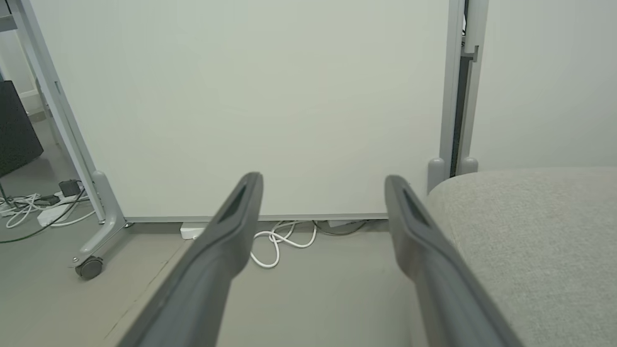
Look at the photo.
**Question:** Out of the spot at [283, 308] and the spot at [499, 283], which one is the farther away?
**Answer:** spot at [283, 308]

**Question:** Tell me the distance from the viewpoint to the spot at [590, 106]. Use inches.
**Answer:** 24.9

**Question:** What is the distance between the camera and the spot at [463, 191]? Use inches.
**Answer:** 16.6

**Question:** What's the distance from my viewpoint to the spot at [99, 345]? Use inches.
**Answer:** 26.8

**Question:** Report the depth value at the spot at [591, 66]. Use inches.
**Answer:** 23.4

